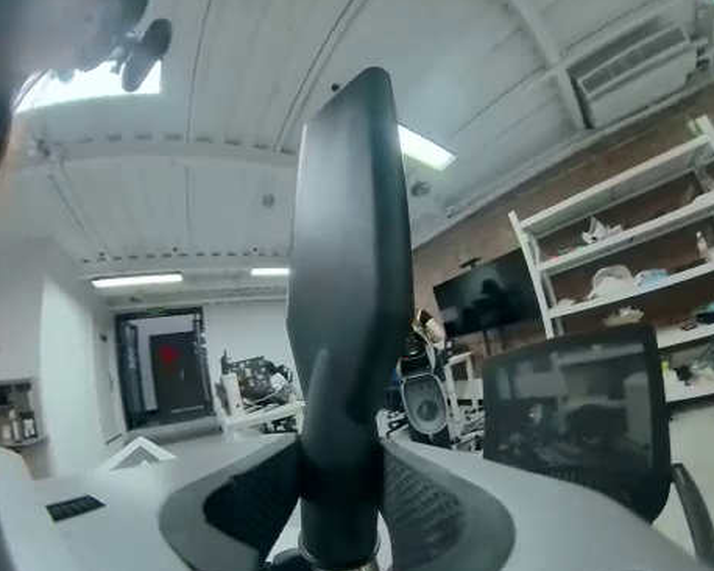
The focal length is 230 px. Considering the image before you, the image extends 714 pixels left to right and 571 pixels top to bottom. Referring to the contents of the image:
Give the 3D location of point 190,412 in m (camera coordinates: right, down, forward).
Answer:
(-3.680, 2.710, 4.012)

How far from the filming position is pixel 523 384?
0.560 metres

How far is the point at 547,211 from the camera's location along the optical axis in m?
1.914

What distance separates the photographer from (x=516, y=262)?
233.5 centimetres

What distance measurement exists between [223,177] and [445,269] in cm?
318.5

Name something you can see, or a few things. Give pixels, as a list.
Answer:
- nozzle (349,264)

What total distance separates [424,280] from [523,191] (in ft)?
6.419

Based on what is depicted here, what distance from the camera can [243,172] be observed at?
7.289ft

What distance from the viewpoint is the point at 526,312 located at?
88.36 inches

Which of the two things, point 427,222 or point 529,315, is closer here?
point 529,315

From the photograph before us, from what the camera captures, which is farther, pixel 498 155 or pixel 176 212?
pixel 498 155

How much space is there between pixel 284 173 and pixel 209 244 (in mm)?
1857

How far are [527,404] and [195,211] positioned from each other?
3320 mm

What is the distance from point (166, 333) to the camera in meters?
4.352

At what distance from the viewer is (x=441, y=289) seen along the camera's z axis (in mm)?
3139

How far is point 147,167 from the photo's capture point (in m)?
1.685

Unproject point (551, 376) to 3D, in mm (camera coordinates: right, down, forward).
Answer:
(532, 225, 513)

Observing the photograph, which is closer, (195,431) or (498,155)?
(498,155)
